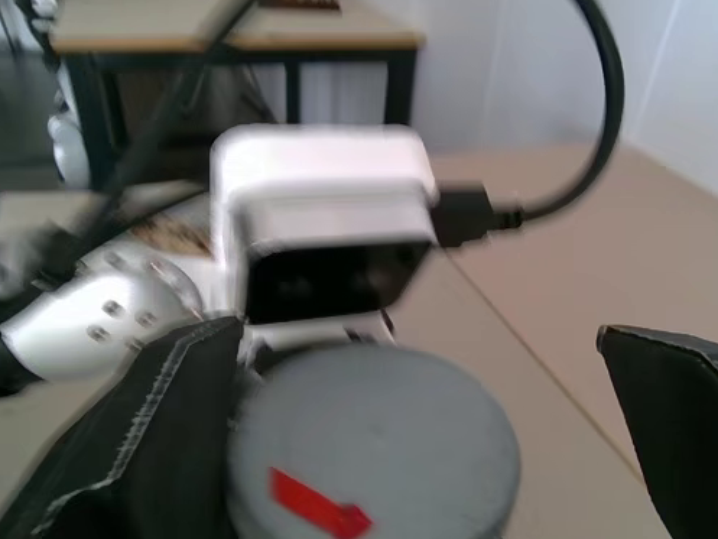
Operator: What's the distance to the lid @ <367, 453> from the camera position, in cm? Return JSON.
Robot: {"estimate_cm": 9.7}
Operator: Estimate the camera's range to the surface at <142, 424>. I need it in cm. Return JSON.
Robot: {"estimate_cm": 6.4}
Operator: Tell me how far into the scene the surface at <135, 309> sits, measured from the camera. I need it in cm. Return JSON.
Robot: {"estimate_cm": 21.2}
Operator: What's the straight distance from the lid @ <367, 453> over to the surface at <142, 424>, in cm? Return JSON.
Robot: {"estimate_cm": 4.4}
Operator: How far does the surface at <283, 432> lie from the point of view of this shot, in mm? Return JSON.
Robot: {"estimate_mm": 100}
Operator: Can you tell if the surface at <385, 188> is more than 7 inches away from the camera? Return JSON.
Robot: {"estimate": false}
